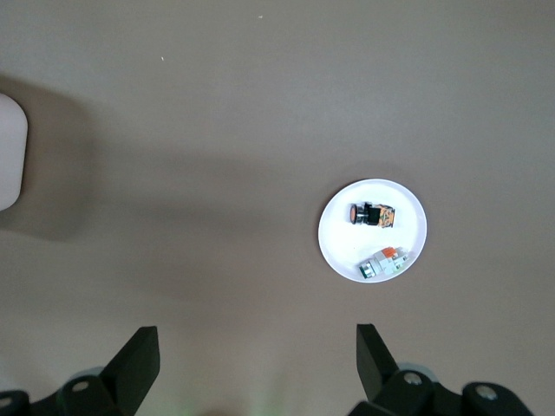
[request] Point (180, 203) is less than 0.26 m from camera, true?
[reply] no
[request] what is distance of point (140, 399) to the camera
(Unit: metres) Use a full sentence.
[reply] Point (140, 399) has a depth from the camera of 0.127 m.
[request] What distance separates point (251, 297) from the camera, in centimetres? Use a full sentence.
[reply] From where the picture was taken, point (251, 297) is about 62.0 cm away.
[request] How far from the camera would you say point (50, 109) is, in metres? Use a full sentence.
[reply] Point (50, 109) lies at roughly 0.551 m from the camera.
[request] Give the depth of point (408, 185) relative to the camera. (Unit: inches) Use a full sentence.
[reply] Point (408, 185) lies at roughly 22.4 in from the camera.
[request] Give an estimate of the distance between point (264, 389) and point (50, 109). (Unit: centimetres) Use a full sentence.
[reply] The Euclidean distance from point (264, 389) to point (50, 109) measures 64.1 cm.
